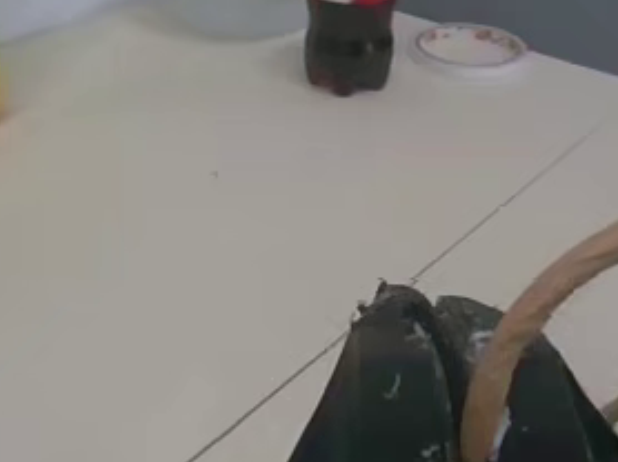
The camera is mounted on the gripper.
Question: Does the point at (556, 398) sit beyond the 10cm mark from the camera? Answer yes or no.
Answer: no

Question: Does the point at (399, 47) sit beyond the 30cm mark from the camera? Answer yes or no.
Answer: yes

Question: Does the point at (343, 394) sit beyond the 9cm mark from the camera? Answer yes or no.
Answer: no

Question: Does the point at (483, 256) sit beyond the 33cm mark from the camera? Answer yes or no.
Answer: yes

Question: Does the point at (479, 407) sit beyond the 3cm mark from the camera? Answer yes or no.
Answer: yes

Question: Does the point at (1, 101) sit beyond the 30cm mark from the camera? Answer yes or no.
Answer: yes

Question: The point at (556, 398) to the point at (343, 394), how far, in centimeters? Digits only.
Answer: 1.7

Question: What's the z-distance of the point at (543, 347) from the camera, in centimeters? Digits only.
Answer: 7.3

